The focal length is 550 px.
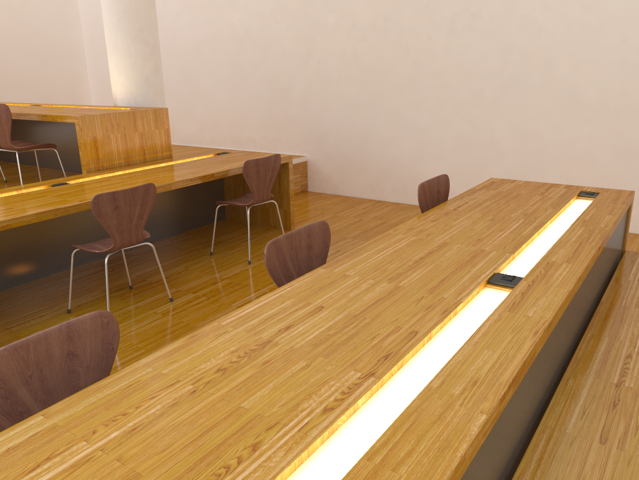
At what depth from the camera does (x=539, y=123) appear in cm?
442

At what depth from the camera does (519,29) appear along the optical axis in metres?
4.33

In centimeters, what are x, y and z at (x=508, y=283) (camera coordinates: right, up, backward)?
(59, -14, -173)

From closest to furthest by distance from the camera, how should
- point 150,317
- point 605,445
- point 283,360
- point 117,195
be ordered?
1. point 283,360
2. point 605,445
3. point 117,195
4. point 150,317

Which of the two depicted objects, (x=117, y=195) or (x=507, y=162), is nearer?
(x=117, y=195)

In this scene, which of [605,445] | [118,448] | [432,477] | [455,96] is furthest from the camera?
[455,96]

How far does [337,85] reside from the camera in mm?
5379

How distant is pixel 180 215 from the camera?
14.6 ft

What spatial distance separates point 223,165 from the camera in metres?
3.91

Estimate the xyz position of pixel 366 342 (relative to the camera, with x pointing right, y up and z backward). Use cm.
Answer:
(12, -25, -137)

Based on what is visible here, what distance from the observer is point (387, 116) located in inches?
203

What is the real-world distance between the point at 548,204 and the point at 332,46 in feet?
10.7

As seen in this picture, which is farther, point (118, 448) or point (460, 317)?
point (460, 317)

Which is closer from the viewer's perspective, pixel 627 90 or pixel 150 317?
pixel 150 317

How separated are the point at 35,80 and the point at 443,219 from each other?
21.1 ft

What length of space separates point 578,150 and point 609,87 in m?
0.50

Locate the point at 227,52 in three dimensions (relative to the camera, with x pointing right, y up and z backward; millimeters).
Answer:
(-1008, 2046, -6058)

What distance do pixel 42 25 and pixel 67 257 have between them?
4.68 m

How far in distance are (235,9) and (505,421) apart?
5.55m

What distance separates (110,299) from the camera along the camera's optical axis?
320 centimetres

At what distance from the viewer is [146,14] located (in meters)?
4.45

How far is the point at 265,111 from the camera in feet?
19.6

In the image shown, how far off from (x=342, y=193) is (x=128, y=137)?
2343mm
